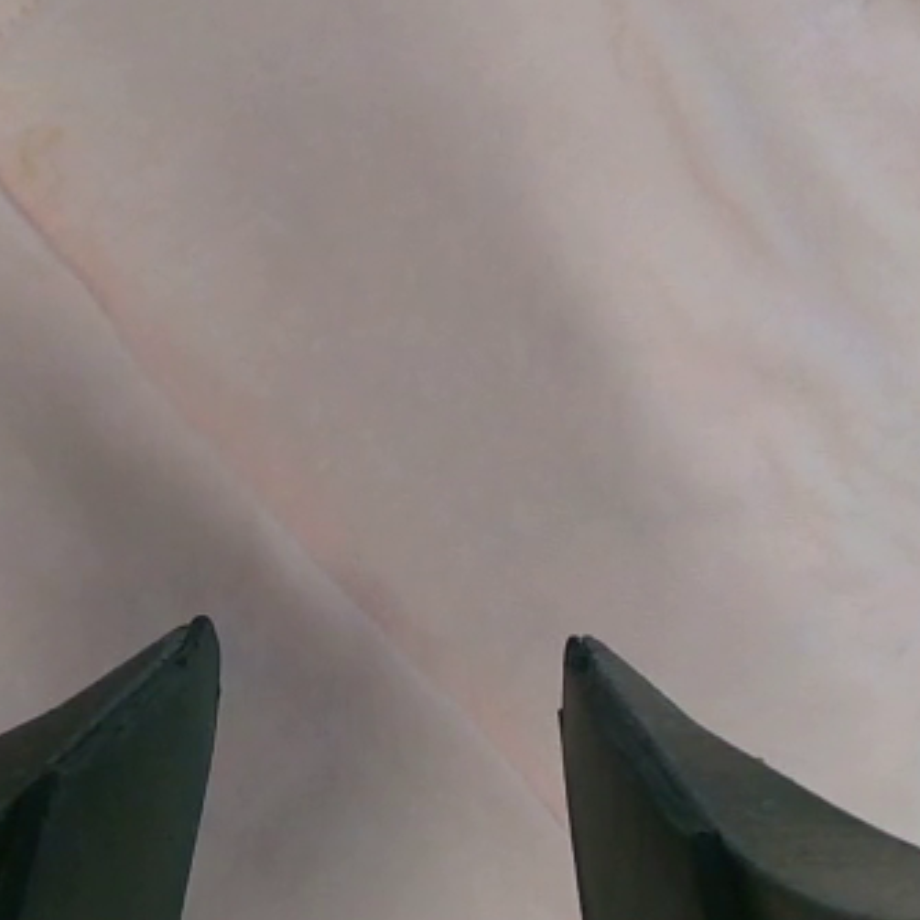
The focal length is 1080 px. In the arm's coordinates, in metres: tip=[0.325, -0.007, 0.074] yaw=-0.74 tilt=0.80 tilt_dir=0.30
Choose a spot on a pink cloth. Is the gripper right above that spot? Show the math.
Pink cloth: pixel (413, 273)
Spot straight below the gripper: (247, 557)
Offset right in the picture ~ 0.033 m
Offset up in the picture ~ 0.053 m
Picture right, in the arm's axes = (cos(yaw), sin(yaw)) = (cos(-0.74), sin(-0.74)) = (0.738, -0.674)
Picture up, in the arm's axes = (-sin(yaw), cos(yaw)) = (0.674, 0.738)
Move = offset right * picture right + offset up * picture up = 0.033 * (0.738, -0.674) + 0.053 * (0.674, 0.738) = (0.060, 0.017) m
Goal = tip + move = (0.325, -0.007) + (0.060, 0.017) = (0.385, 0.010) m
Distance to move = sqrt(0.060**2 + 0.017**2) = 0.062 m
Lined up (within 0.02 m)? 0.062 >= 0.02, so no
